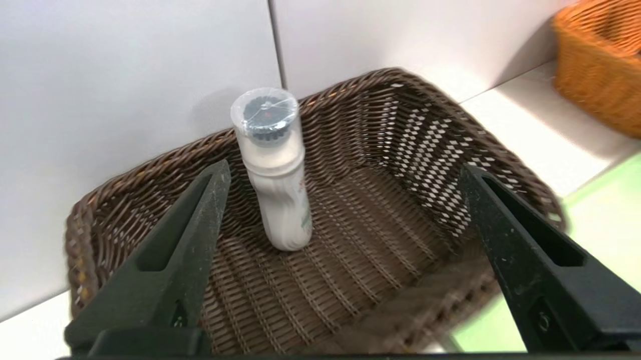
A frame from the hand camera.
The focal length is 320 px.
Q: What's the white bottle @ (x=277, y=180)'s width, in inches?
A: 1.5 in
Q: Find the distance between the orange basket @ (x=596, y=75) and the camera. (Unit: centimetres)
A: 35.6 cm
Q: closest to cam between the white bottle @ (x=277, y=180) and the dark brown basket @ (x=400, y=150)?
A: the white bottle
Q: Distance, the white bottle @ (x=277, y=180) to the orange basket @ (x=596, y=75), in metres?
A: 0.384 m
